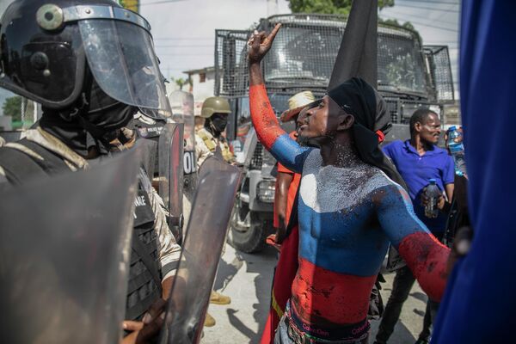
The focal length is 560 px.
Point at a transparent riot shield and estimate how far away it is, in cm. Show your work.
Position in the image: (189, 147)
Edge pixels: (181, 90), (187, 223)
Span in the image = √((187 − 181)² + (223 − 90)²) = 133 px
True span ≈ 76.5 cm
Depth = focal length × true span / span in the image = 560 × 76.5 / 133 = 322.1 cm
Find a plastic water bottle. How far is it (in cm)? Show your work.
Position in the image: (457, 150)
Edge pixels: (452, 125), (462, 175)
Span in the image = √((462 − 452)² + (175 − 125)²) = 51 px
True span ≈ 22.1 cm
Depth = focal length × true span / span in the image = 560 × 22.1 / 51 = 242.7 cm
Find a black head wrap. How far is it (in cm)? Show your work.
Position in the image: (367, 122)
Edge pixels: (349, 79), (405, 189)
Span in the image = √((405 − 349)² + (189 − 79)²) = 123 px
True span ≈ 46.4 cm
Depth = focal length × true span / span in the image = 560 × 46.4 / 123 = 211.3 cm
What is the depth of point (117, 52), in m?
1.80
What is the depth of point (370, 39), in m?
2.50
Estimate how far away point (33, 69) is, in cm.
173.1
